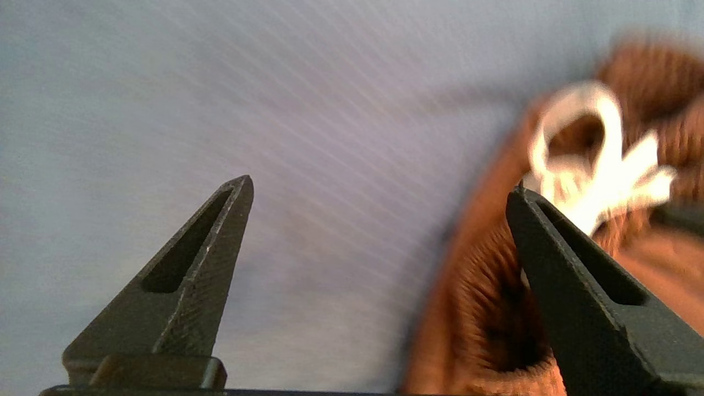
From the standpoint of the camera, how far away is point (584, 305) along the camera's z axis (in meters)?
0.081

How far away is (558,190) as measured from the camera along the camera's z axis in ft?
0.603

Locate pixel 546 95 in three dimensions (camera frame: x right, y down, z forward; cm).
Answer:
(11.0, -6.1, 19.8)

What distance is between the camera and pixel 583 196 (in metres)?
0.182

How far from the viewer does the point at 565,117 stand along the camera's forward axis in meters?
0.188

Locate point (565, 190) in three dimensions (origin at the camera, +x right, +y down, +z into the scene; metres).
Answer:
(0.111, -0.006, 0.183)

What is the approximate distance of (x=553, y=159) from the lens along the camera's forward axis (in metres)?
0.189

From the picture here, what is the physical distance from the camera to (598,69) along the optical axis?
0.206 metres

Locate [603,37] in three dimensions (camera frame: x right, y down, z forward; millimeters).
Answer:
(148, -97, 206)

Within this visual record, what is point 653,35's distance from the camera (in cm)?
22.7

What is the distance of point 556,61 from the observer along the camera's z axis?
194 mm

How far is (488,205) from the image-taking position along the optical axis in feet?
0.595
